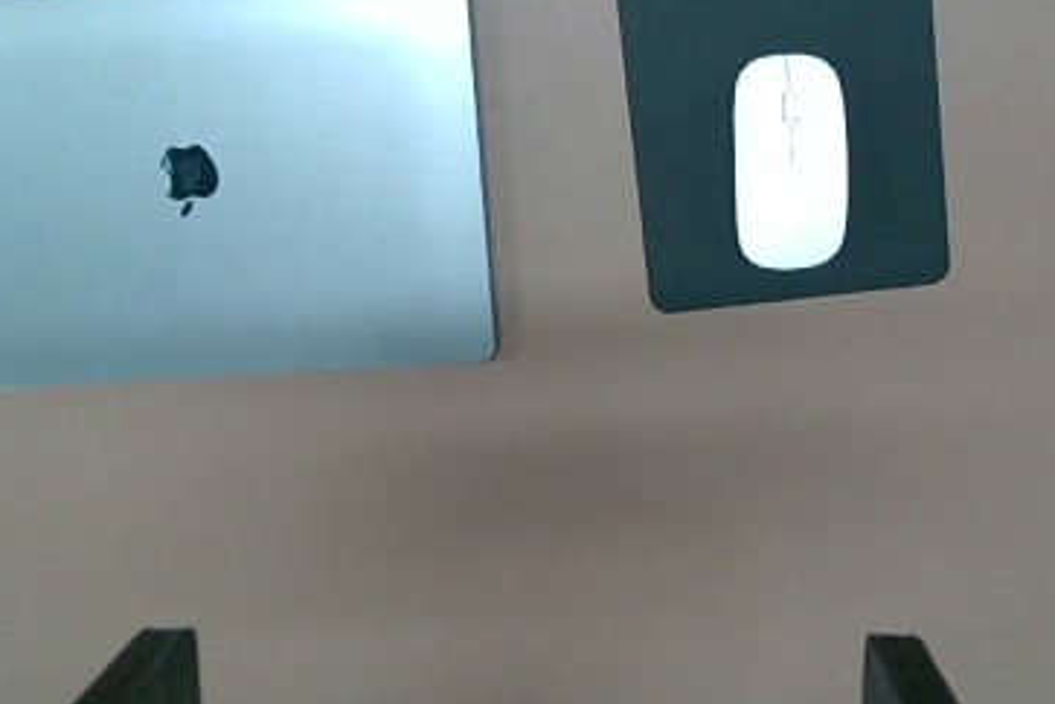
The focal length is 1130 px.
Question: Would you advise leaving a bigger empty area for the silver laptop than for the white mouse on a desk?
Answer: yes

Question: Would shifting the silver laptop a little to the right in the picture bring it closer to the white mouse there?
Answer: yes

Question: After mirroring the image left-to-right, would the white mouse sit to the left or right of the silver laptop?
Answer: left

